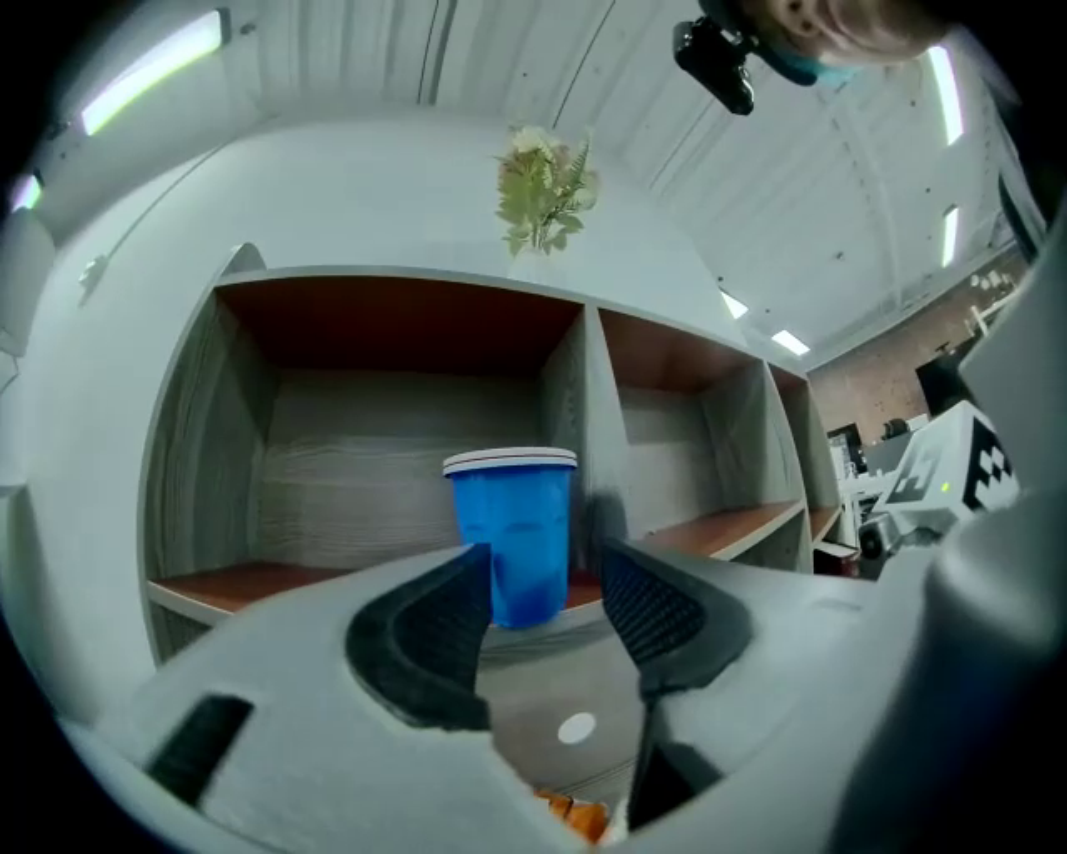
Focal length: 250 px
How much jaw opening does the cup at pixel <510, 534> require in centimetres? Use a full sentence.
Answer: The physical width of the cup at pixel <510, 534> comes out to 5.7 cm.
